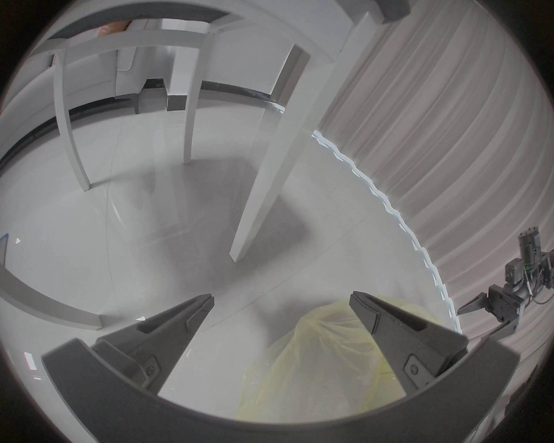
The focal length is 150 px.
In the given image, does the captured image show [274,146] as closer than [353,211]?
Yes

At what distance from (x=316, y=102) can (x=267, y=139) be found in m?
0.792

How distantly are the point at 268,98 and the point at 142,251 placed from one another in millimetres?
2077

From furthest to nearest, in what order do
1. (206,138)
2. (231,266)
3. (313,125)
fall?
(206,138) > (231,266) > (313,125)

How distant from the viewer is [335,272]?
1.401ft

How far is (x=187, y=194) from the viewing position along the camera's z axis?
1.230ft

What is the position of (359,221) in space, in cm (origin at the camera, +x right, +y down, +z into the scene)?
(39.0, -0.4, 66.7)

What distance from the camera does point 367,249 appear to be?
1.865 ft

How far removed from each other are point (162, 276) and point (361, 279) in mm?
563

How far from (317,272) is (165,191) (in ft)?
1.570

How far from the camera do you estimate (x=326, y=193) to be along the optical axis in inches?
26.82

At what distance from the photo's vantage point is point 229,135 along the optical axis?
2.146ft

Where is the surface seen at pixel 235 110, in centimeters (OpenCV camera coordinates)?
(-31.2, -82.3, 91.8)

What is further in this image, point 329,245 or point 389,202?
point 389,202

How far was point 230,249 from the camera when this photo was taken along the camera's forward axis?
33.9 centimetres

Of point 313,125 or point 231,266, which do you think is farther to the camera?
point 231,266

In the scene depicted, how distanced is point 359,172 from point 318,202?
0.806 meters

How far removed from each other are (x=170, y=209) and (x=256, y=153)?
455 millimetres

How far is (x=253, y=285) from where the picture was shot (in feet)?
1.032

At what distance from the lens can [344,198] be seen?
73.6 cm

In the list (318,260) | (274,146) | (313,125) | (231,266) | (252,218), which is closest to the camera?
(313,125)

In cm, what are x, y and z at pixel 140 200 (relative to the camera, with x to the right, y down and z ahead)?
(-35.6, -5.7, 30.0)

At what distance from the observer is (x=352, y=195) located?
2.672 feet
